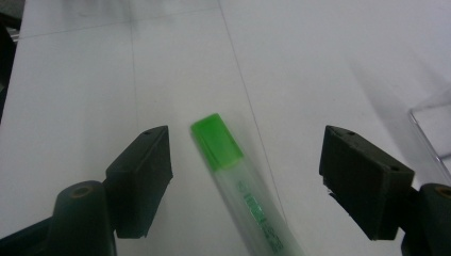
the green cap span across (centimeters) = 2.1
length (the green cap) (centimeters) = 3.8
